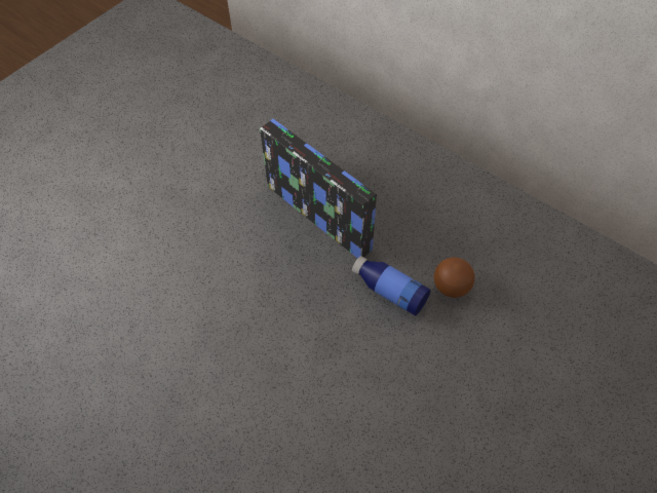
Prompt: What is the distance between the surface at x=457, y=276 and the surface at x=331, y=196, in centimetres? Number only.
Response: 24.2

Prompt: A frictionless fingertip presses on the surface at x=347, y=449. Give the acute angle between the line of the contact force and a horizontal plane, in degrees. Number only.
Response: 90

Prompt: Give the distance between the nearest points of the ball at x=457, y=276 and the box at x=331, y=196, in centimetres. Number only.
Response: 11.9

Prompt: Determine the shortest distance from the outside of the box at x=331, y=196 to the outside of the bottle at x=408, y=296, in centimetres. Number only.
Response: 1.0

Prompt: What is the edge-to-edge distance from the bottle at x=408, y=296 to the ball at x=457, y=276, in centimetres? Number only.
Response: 1.3

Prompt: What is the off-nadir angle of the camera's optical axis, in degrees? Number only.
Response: 34

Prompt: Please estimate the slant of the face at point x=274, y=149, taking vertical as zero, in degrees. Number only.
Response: 0

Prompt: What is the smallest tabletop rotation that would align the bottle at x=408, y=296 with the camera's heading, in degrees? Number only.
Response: 53

